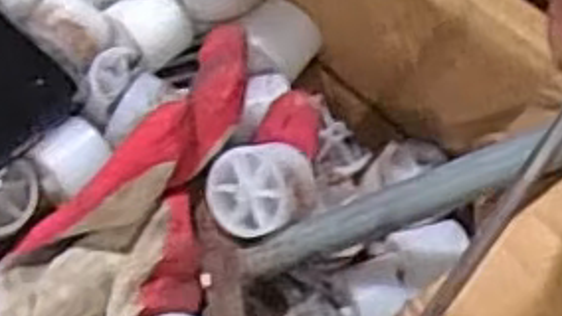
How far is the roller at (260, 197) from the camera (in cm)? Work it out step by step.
Opposite edges: (205, 192), (315, 192)
Real size ~ 4.3 cm
Size in pixels = 315 - 205 = 110 px
Focal length ~ 1110 px
Distance = focal length * real size / size in pixels = 1110 * 4.3 / 110 = 43.4 cm
